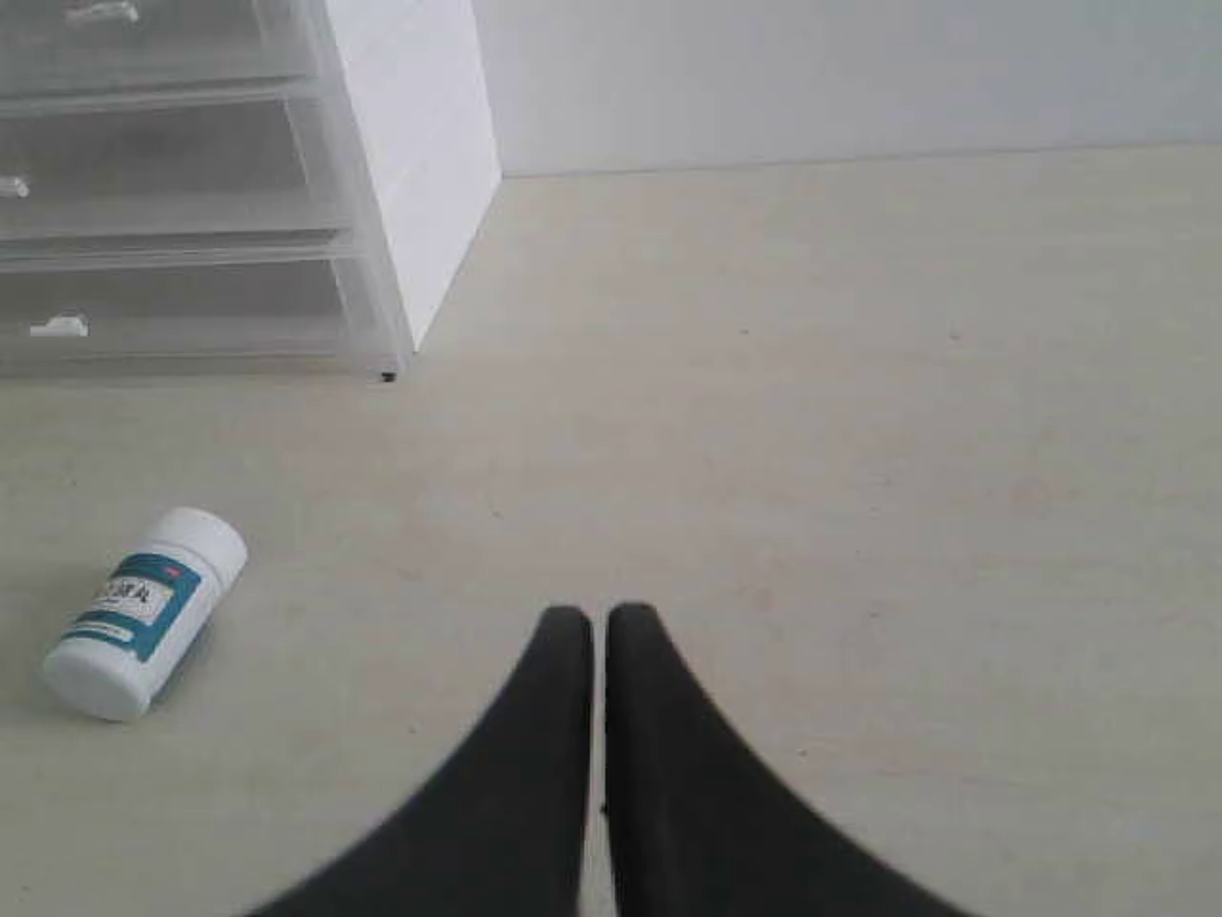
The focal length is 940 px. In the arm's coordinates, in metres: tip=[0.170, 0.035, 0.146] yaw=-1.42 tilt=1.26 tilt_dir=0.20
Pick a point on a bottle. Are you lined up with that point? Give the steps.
Bottle: pixel (146, 612)
Going straight down, the gripper lands: below the picture
Error right in the picture ~ -0.176 m
Error up in the picture ~ 0.144 m
Picture right, in the arm's axes = (cos(yaw), sin(yaw)) = (cos(-1.42), sin(-1.42)) = (0.150, -0.989)
Picture up, in the arm's axes = (-sin(yaw), cos(yaw)) = (0.989, 0.150)
Move = error right * picture right + error up * picture up = -0.176 * (0.150, -0.989) + 0.144 * (0.989, 0.150) = (0.116, 0.196) m
New position = tip + move = (0.170, 0.035) + (0.116, 0.196) = (0.286, 0.231) m
Distance to move = sqrt(0.116**2 + 0.196**2) = 0.228 m
Lined up (within 0.02 m)? 0.228 >= 0.02, so no
